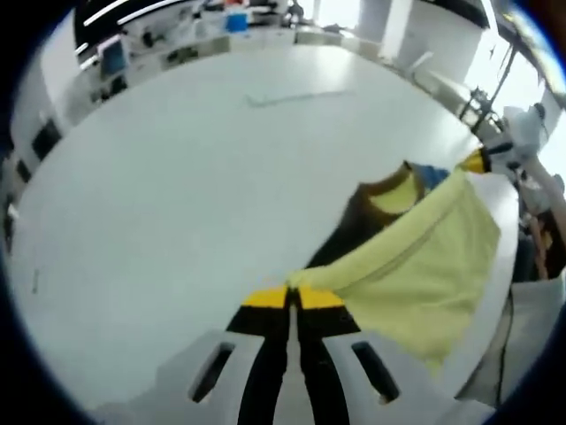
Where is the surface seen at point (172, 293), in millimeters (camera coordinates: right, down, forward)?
(-111, 81, 137)

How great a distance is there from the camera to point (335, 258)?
162mm

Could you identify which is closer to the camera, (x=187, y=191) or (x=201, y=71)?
(x=187, y=191)

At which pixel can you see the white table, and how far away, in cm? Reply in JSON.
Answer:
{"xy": [177, 177], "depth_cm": 20.7}

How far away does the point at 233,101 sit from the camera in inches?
12.18

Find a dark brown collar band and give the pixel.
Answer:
(380,188)

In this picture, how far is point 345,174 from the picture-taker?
0.23 meters

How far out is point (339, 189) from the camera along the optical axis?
0.698ft

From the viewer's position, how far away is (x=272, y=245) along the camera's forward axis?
172mm

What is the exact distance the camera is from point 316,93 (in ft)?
1.14

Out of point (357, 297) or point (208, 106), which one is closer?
point (357, 297)

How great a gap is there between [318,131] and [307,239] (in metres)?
0.17

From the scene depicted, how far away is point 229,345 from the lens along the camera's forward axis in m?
0.06

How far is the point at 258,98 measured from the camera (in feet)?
1.04

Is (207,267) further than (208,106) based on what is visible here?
No

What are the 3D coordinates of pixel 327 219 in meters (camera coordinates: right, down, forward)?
(0.039, 0.012, 0.192)

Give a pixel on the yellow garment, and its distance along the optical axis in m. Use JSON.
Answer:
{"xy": [424, 257], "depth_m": 0.160}

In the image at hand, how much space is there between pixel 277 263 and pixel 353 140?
8.44 inches

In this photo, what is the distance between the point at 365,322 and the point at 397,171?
201 mm

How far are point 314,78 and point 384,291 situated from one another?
0.49 metres
